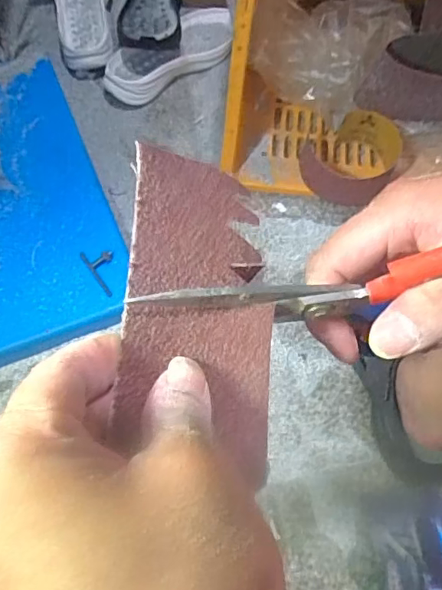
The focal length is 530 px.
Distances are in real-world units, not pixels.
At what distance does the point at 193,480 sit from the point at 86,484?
2.5 cm

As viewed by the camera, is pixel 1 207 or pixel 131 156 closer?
pixel 1 207

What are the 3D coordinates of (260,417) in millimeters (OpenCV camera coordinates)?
(13, 43, 184)

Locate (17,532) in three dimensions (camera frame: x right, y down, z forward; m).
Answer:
(-0.044, 0.052, 0.110)

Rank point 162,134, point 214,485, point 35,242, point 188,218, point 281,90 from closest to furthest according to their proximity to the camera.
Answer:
1. point 214,485
2. point 188,218
3. point 35,242
4. point 281,90
5. point 162,134

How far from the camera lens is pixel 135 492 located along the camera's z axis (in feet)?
0.39

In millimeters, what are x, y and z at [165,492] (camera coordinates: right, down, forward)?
(-13, 45, 119)

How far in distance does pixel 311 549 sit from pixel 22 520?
0.62 meters

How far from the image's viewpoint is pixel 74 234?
76.4cm

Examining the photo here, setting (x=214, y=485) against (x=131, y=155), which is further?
(x=131, y=155)

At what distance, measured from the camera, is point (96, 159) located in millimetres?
858

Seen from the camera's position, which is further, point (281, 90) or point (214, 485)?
point (281, 90)

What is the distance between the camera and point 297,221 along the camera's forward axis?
84.8 centimetres

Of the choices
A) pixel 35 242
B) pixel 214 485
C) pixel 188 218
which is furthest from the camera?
pixel 35 242

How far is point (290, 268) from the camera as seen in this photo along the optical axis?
2.663 ft

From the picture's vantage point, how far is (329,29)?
81.9cm

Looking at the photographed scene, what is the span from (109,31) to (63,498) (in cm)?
97.9

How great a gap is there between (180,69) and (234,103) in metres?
0.30

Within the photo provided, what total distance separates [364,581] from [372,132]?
0.65 meters

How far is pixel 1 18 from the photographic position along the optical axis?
96.0 cm

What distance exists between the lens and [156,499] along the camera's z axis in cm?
11.8

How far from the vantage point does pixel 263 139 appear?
2.929 feet

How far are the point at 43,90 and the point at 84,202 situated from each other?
0.745 feet
